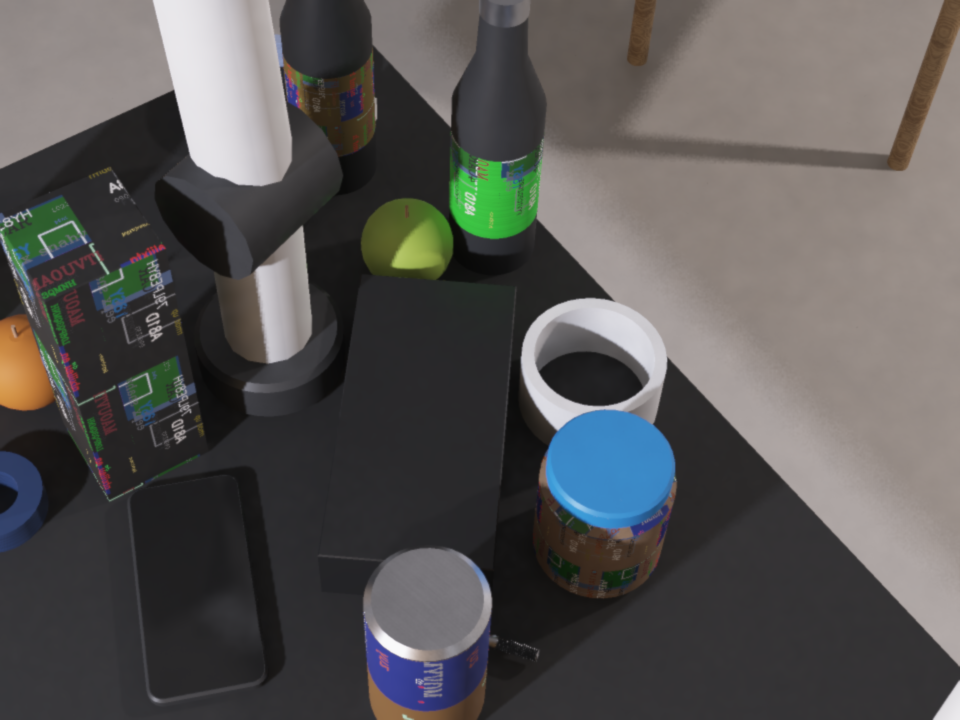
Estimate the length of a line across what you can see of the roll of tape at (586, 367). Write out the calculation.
Actual size ≈ 9.4 cm
Edge pixels: (520, 381), (665, 351)
Size in the image = √((665 - 520)² + (381 - 351)²) = 148 px
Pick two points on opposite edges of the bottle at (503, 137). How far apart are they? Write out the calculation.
Actual size ≈ 5.8 cm
Edge pixels: (451, 136), (543, 138)
Size in the image = √((543 - 451)² + (138 - 136)²) = 92 px
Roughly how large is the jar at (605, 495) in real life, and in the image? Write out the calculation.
Actual size ≈ 11.6 cm
Edge pixels: (591, 597), (618, 410)
Size in the image = √((618 - 591)² + (597 - 410)²) = 189 px
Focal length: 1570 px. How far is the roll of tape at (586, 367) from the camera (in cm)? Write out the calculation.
Distance = focal length · actual size / size in the image = 1570 · 9.4 / 148 = 99.7 cm
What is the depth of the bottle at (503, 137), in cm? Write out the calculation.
Distance = focal length · actual size / size in the image = 1570 · 5.8 / 92 = 99.0 cm
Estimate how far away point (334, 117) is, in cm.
105.7
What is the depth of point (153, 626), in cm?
91.6
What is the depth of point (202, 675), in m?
0.90
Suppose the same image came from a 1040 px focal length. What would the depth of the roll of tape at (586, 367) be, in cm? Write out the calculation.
Distance = focal length · actual size / size in the image = 1040 · 9.4 / 148 = 66.1 cm
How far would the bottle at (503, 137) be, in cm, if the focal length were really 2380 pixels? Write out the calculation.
Distance = focal length · actual size / size in the image = 2380 · 5.8 / 92 = 150.0 cm
